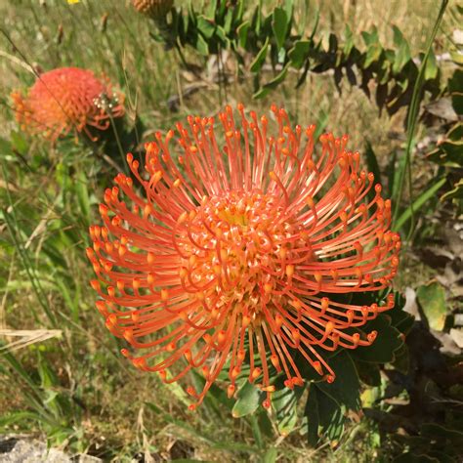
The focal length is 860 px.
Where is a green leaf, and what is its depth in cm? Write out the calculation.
Pixel: (312, 415)
Endpoints: (312, 383), (314, 446)
Apparent size = √((314 - 312)² + (446 - 383)²) = 63 px
Actual size ≈ 2.6 cm
Distance = focal length × actual size / apparent size = 860 × 2.6 / 63 = 35.5 cm
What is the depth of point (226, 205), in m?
0.355
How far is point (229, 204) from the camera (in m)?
0.355
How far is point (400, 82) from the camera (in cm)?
47.3
